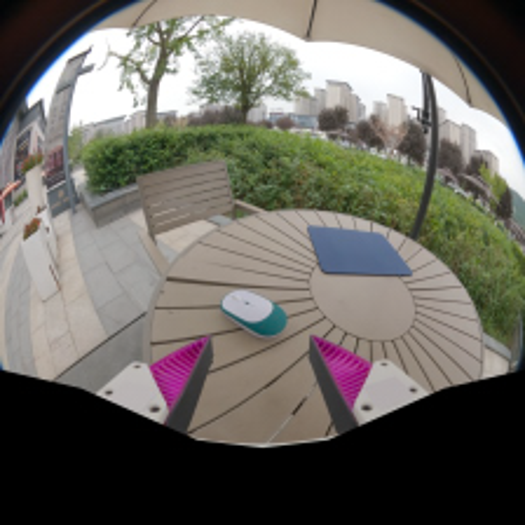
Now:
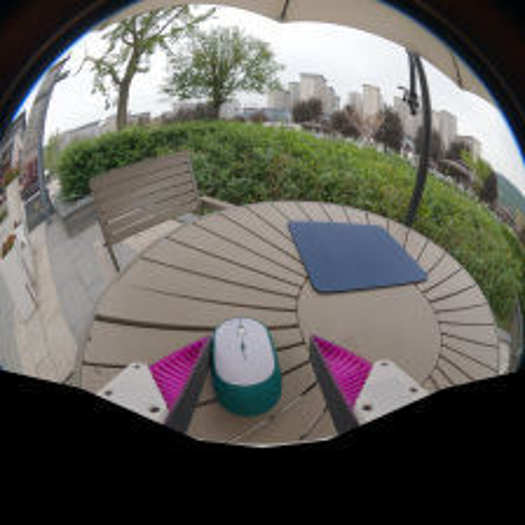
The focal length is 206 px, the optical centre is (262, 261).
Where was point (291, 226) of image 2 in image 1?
[310, 229]
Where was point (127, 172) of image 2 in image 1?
[171, 174]
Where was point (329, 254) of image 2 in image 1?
[335, 250]
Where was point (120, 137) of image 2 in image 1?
[151, 136]
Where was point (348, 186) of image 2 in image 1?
[365, 198]
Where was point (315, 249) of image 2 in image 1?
[325, 246]
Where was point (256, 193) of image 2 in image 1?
[282, 199]
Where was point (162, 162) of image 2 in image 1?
[202, 168]
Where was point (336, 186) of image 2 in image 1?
[355, 197]
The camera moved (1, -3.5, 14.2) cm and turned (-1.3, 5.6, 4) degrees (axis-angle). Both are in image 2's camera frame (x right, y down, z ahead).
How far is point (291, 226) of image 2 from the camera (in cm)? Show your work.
Match in image 1: (310, 229)
Lens distortion: small
Without the rotation = (310, 229) rotated by (1.3, -5.6, -4) degrees = (287, 222)
Parallax in x = 287 − 291 = -4 px, too small to triangulate
Depth by eye ≈ 40.9 cm
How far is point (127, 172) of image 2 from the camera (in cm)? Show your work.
Match in image 1: (171, 174)
Lens distortion: too large to triangulate
Depth by eye ≈ 61.0 cm
